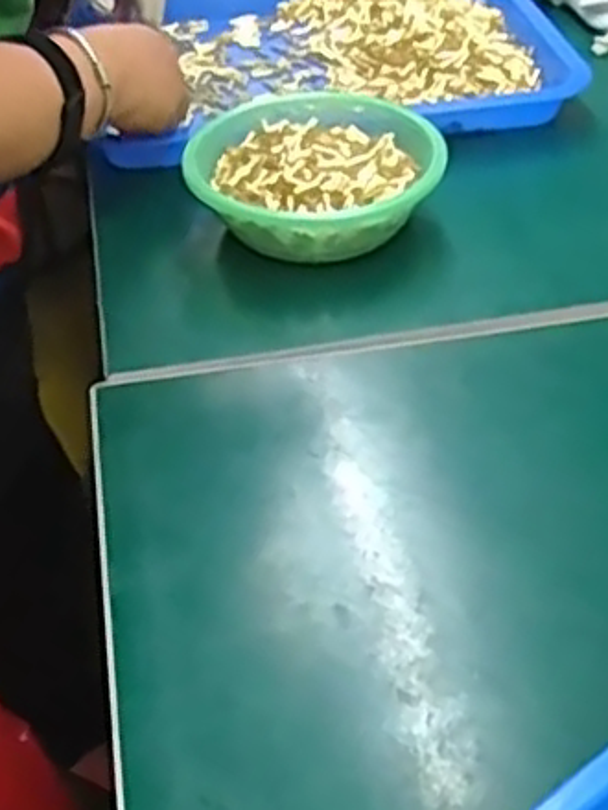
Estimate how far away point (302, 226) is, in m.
0.683
